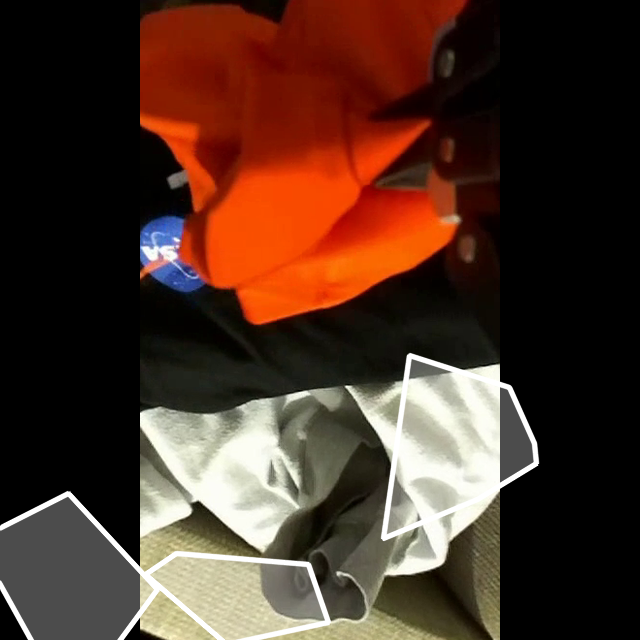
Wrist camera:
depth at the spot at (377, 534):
55.3 cm
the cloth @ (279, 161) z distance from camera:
14.8 cm
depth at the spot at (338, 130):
14.5 cm
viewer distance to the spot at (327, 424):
62.7 cm
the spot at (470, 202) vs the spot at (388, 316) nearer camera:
the spot at (470, 202)
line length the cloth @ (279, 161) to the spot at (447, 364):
39.0 cm
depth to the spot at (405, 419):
53.0 cm
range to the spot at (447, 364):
51.9 cm
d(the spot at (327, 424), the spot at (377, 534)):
11.0 cm
